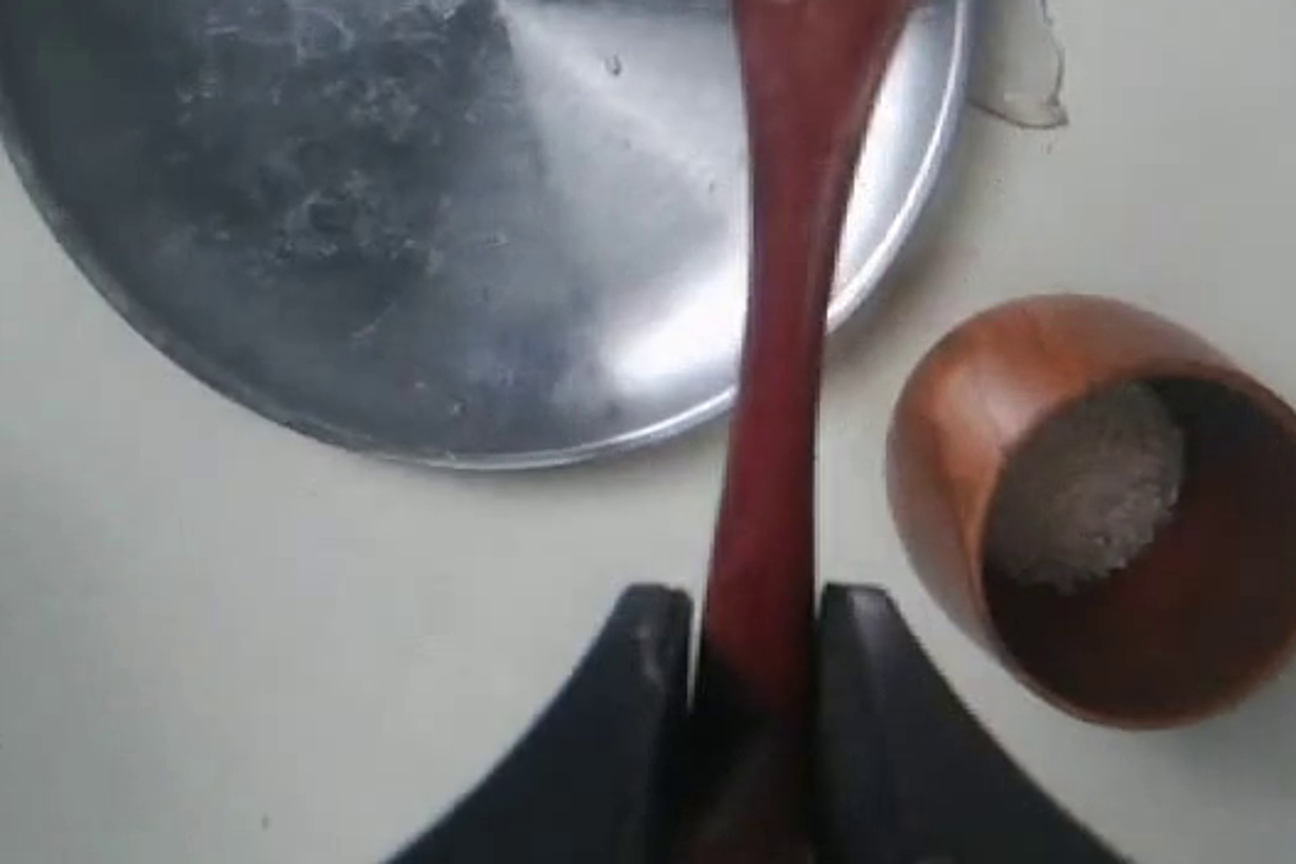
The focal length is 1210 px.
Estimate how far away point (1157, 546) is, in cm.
26.3
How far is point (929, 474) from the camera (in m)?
0.228
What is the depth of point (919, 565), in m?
0.238
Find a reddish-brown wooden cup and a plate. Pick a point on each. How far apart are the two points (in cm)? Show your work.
Reddish-brown wooden cup: at (1169, 639), depth ≈ 24.1 cm
Plate: at (371, 116), depth ≈ 26.4 cm
Difference in the image plane ≈ 19.8 cm
Depth difference = 26.4 − 24.1 = 2.3 cm
Total distance = √(difference in the image plane² + depth difference²) = √(19.8² + 2.3²) = 19.9 cm
